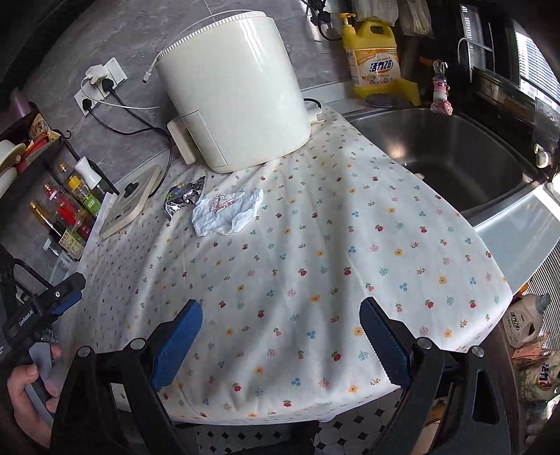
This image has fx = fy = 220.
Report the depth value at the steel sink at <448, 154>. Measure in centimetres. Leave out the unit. 37.4
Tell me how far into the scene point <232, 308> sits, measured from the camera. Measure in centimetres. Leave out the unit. 20.4
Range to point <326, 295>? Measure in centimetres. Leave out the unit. 18.1
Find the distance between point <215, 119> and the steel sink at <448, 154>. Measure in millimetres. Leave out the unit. 517
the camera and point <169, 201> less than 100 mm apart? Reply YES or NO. NO.
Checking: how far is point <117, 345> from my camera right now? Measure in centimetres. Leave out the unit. 21.1
